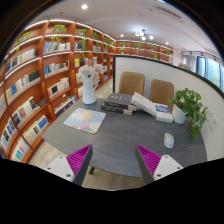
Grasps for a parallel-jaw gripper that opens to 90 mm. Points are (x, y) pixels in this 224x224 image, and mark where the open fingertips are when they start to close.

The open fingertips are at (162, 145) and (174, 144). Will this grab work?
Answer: Yes

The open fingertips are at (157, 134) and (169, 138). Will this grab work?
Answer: No

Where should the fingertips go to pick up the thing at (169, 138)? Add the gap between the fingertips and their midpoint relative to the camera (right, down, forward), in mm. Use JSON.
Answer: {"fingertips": [[162, 141], [174, 144]], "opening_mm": 87, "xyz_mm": [317, 175, 393]}

